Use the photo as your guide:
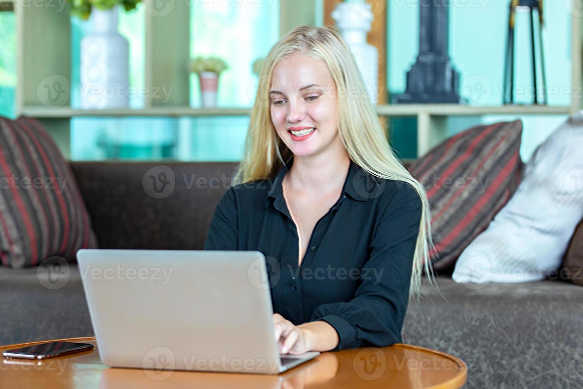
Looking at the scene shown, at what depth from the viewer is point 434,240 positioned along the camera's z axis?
87.4 inches

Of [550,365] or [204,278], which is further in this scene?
[550,365]

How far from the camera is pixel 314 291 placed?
4.99 ft

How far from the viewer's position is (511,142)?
2.35m

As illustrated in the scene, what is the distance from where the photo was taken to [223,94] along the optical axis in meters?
3.41

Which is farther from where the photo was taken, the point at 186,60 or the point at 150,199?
the point at 186,60

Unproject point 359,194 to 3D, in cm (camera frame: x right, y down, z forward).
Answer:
(14, 0, 156)

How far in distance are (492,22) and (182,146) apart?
1492mm

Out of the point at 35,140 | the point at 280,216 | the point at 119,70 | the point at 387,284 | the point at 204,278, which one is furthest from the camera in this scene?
the point at 119,70

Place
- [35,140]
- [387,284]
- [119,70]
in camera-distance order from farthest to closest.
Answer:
[119,70] > [35,140] > [387,284]

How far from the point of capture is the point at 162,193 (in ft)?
8.93

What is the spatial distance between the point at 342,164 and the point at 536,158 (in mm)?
910

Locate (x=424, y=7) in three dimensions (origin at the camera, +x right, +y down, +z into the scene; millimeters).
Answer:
(520, -729, 2906)

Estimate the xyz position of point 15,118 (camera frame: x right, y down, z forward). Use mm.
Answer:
(-1307, -361, 3520)

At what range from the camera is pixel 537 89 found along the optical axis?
113 inches

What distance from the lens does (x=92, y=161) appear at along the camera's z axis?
2.82 meters

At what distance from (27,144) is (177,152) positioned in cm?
101

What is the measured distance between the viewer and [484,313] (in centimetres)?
188

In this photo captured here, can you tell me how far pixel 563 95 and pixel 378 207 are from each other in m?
1.82

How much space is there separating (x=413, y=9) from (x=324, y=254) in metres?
1.96

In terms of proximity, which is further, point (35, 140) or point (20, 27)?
point (20, 27)

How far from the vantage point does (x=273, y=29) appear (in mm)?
3391

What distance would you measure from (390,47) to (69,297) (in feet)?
5.84
